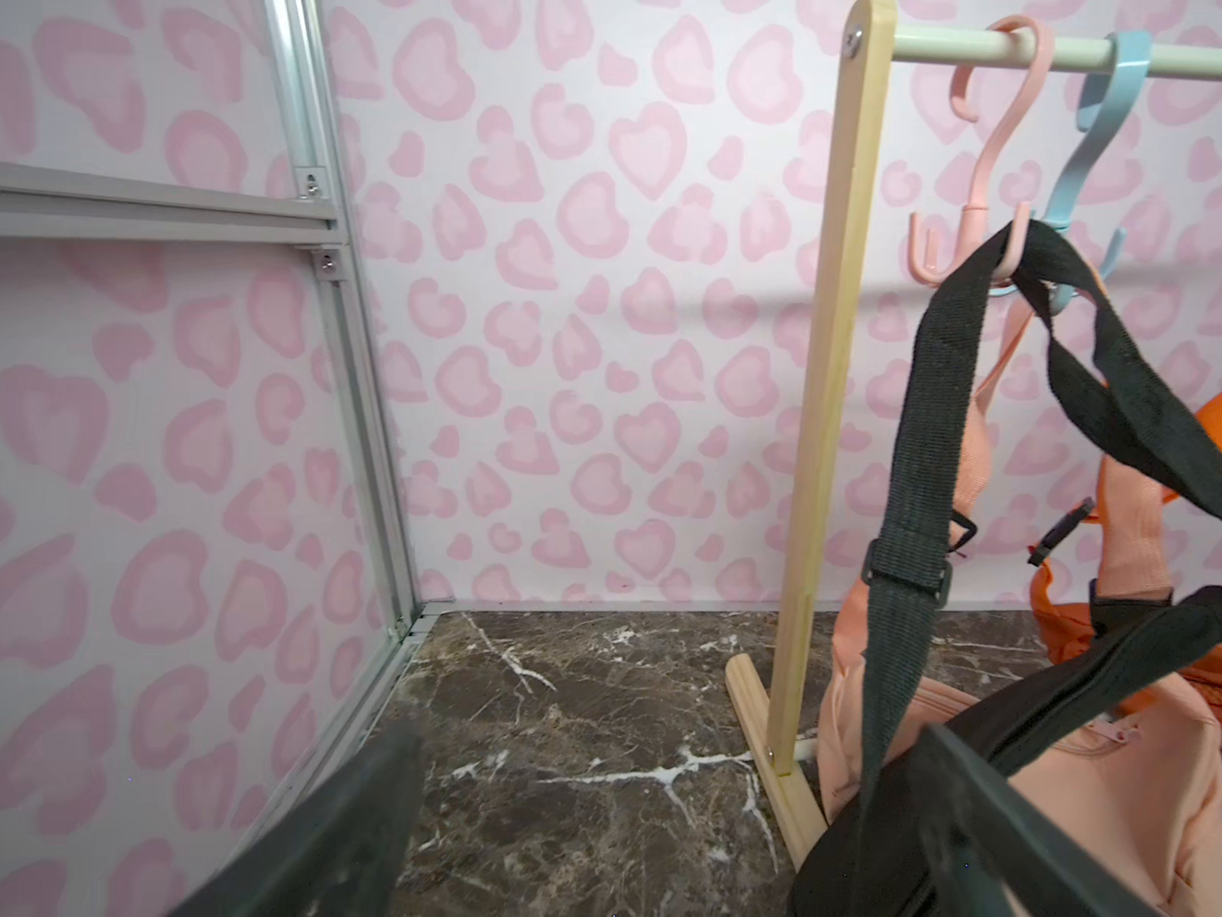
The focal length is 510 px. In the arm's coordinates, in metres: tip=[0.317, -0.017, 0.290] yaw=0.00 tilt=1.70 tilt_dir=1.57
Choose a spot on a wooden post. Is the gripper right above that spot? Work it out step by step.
Wooden post: pixel (869, 33)
Where the gripper would land: below the image
Gap right in the image ≈ 0.089 m
Gap up in the image ≈ 0.194 m
Image right, in the arm's axes = (cos(yaw), sin(yaw)) = (cos(0.00), sin(0.00)) = (1.000, 0.000)
Image up, in the arm's axes = (-sin(yaw), cos(yaw)) = (0.000, 1.000)
Move = gap right × image right + gap up × image up = 0.089 × (1.000, 0.000) + 0.194 × (0.000, 1.000) = (0.089, 0.194) m
New position = tip + move = (0.317, -0.017) + (0.089, 0.194) = (0.406, 0.177) m
Distance to move = √(0.089² + 0.194²) = 0.213 m
Lined up (within 0.02 m)? 0.213 ≥ 0.02, so no
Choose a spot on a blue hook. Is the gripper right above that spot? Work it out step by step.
Blue hook: pixel (1113, 90)
Where the gripper would land: below the image
Gap right in the image ≈ 0.220 m
Gap up in the image ≈ 0.218 m
Image right, in the arm's axes = (cos(yaw), sin(yaw)) = (cos(0.00), sin(0.00)) = (1.000, 0.000)
Image up, in the arm's axes = (-sin(yaw), cos(yaw)) = (0.000, 1.000)
Move = gap right × image right + gap up × image up = 0.220 × (1.000, 0.000) + 0.218 × (0.000, 1.000) = (0.220, 0.218) m
New position = tip + move = (0.317, -0.017) + (0.220, 0.218) = (0.537, 0.201) m
Distance to move = √(0.220² + 0.218²) = 0.310 m
Lined up (within 0.02 m)? 0.310 ≥ 0.02, so no
